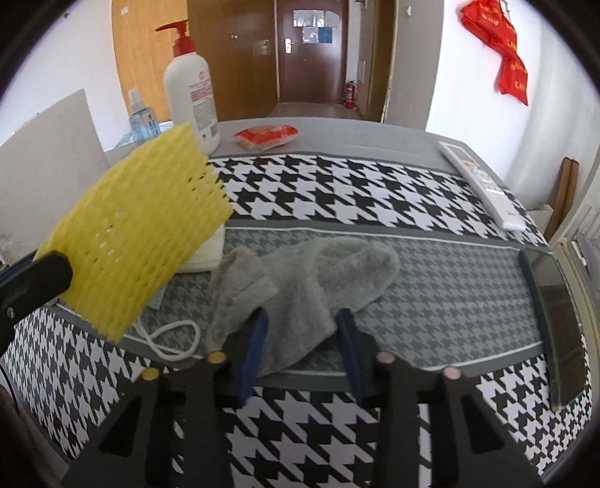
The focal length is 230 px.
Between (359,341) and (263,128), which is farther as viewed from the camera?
(263,128)

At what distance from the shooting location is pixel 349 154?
25.9 centimetres

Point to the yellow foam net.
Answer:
(139,240)

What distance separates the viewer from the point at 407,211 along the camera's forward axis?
0.629ft

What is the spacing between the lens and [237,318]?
0.339 feet

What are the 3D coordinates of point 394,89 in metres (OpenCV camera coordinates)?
(0.713, -1.264, 1.301)

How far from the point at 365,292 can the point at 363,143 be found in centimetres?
23.8

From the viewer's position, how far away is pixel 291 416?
9.5cm

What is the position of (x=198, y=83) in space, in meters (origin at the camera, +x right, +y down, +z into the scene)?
(-0.120, -0.202, 0.195)

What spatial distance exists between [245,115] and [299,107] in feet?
4.646

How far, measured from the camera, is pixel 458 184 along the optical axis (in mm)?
229

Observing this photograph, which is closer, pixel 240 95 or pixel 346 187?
pixel 346 187

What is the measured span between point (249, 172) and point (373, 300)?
18.4cm

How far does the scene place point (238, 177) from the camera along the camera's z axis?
0.228 metres

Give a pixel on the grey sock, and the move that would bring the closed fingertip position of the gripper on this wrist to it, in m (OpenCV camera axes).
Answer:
(311, 278), offset (0.005, -0.024, -0.005)

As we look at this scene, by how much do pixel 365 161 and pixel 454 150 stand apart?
0.163 meters

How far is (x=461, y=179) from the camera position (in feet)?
0.784

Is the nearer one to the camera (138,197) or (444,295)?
(138,197)

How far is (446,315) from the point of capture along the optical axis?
0.126 meters
